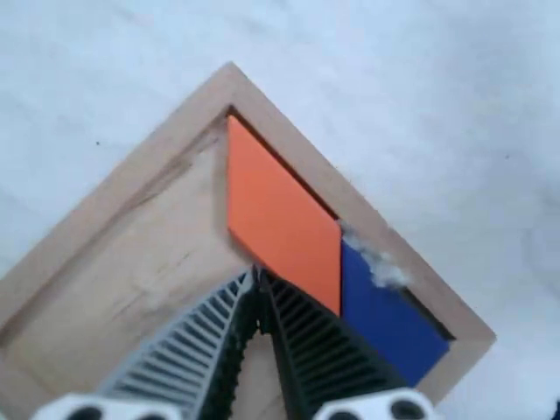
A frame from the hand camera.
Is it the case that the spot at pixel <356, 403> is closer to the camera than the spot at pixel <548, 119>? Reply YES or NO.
YES
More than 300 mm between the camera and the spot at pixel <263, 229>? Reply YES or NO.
NO
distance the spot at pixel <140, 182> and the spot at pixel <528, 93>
128 mm
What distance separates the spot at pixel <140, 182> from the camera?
117 mm
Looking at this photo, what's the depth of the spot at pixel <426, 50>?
129 mm
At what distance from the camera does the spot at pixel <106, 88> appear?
123 mm
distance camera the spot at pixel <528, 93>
131 mm
